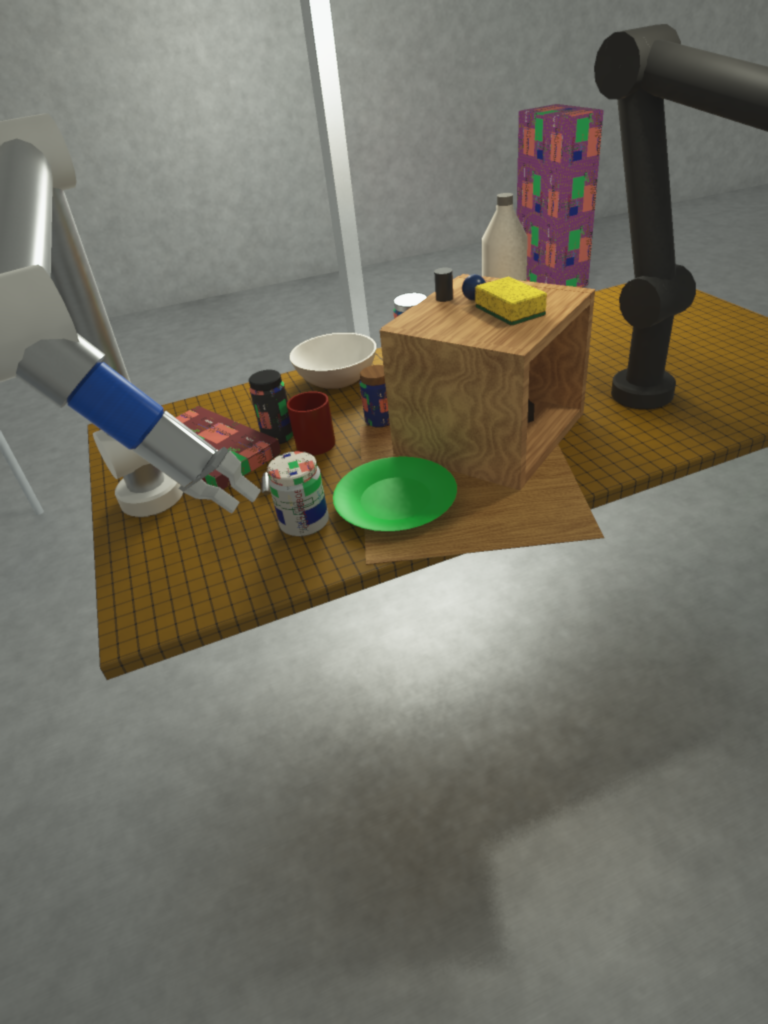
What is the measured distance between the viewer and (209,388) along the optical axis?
9.719ft

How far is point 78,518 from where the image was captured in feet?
7.42

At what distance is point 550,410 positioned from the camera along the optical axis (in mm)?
1163

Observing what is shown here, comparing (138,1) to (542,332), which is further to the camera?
(138,1)

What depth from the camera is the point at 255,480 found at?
1.12 meters

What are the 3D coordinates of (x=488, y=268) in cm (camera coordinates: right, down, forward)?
(20.5, -47.8, 128.6)

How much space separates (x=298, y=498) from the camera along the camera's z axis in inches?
36.85

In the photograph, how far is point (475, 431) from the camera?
1002mm

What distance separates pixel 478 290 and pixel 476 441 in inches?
9.11

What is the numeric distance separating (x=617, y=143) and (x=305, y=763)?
4.30m

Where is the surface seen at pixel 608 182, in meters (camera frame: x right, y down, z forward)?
(1.470, -2.158, 4.286)

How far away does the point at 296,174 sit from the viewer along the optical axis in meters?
3.71

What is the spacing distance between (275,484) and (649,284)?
26.44 inches

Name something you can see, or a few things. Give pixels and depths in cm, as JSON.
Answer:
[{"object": "bowl", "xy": [333, 357], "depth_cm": 142.6}, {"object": "cylinder", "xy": [443, 284], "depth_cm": 104.6}]

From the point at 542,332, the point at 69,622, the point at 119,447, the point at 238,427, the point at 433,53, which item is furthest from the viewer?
the point at 433,53

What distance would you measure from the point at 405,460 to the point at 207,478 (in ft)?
1.10

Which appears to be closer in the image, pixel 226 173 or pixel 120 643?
pixel 120 643

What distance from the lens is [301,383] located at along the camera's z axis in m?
1.39
